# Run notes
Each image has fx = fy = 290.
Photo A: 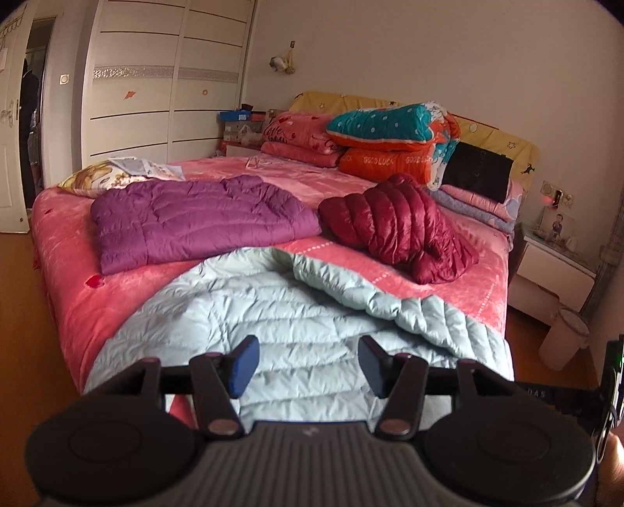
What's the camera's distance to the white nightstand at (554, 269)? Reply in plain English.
The depth of the white nightstand at (554, 269) is 121.1 centimeters.
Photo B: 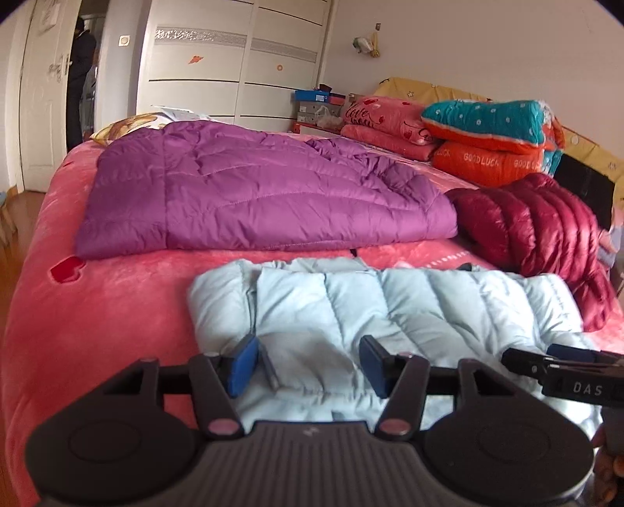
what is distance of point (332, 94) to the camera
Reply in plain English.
Measured from the camera, point (332, 94) is 219.8 centimeters away.
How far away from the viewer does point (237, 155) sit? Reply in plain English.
The range from the camera to point (237, 155) is 32.0 centimeters.
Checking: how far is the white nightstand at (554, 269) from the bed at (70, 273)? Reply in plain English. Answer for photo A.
The white nightstand at (554, 269) and the bed at (70, 273) sit about 199.1 centimeters from each other.
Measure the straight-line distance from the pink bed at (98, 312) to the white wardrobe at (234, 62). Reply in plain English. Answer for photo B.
The distance of the pink bed at (98, 312) from the white wardrobe at (234, 62) is about 240.4 centimeters.
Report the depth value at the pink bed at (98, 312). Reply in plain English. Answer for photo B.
Along the camera's viewing axis, the pink bed at (98, 312) is 18.6 centimeters out.
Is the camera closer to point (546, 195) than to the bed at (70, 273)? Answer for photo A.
No.
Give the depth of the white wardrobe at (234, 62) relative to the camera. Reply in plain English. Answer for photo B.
The distance between the camera and the white wardrobe at (234, 62) comes out to 181.8 centimeters.
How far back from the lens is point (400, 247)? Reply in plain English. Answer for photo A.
Point (400, 247) appears at a camera distance of 68.1 centimeters.
